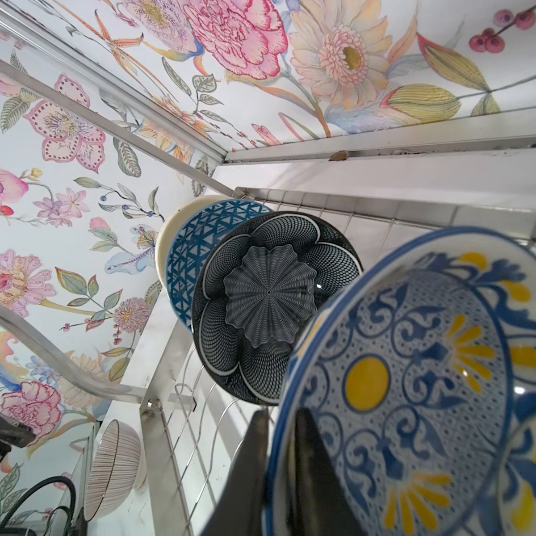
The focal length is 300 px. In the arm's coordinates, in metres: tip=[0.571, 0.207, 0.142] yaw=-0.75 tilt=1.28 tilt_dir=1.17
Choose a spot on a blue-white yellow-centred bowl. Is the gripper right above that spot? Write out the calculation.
Blue-white yellow-centred bowl: pixel (417, 371)
Spot straight below the gripper: (390, 443)
Gap right in the picture ≈ 0.018 m
Gap up in the picture ≈ 0.026 m
Picture right, in the arm's axes = (cos(yaw), sin(yaw)) = (cos(-0.75), sin(-0.75)) = (0.732, -0.682)
Picture up, in the arm's axes = (-sin(yaw), cos(yaw)) = (0.682, 0.732)
Move = gap right × picture right + gap up × picture up = 0.018 × (0.732, -0.682) + 0.026 × (0.682, 0.732) = (0.031, 0.007) m
Goal = tip + move = (0.571, 0.207) + (0.031, 0.007) = (0.602, 0.214) m
Length of the move = √(0.031² + 0.007²) = 0.032 m
Lined up (within 0.02 m)? 0.032 ≥ 0.02, so no
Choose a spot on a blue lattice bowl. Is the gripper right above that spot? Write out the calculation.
Blue lattice bowl: pixel (194, 241)
Spot straight below the gripper: (390, 443)
Gap right in the picture ≈ -0.096 m
Gap up in the picture ≈ 0.132 m
Picture right, in the arm's axes = (cos(yaw), sin(yaw)) = (cos(-0.75), sin(-0.75)) = (0.732, -0.682)
Picture up, in the arm's axes = (-sin(yaw), cos(yaw)) = (0.682, 0.732)
Move = gap right × picture right + gap up × picture up = -0.096 × (0.732, -0.682) + 0.132 × (0.682, 0.732) = (0.020, 0.162) m
Goal = tip + move = (0.571, 0.207) + (0.020, 0.162) = (0.591, 0.369) m
Length of the move = √(0.020² + 0.162²) = 0.163 m
Lined up (within 0.02 m)? 0.163 ≥ 0.02, so no
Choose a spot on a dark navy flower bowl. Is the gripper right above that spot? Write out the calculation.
Dark navy flower bowl: pixel (268, 297)
Spot straight below the gripper: (390, 443)
Gap right in the picture ≈ -0.072 m
Gap up in the picture ≈ 0.096 m
Picture right, in the arm's axes = (cos(yaw), sin(yaw)) = (cos(-0.75), sin(-0.75)) = (0.732, -0.682)
Picture up, in the arm's axes = (-sin(yaw), cos(yaw)) = (0.682, 0.732)
Move = gap right × picture right + gap up × picture up = -0.072 × (0.732, -0.682) + 0.096 × (0.682, 0.732) = (0.013, 0.119) m
Goal = tip + move = (0.571, 0.207) + (0.013, 0.119) = (0.584, 0.326) m
Length of the move = √(0.013² + 0.119²) = 0.120 m
Lined up (within 0.02 m)? 0.120 ≥ 0.02, so no
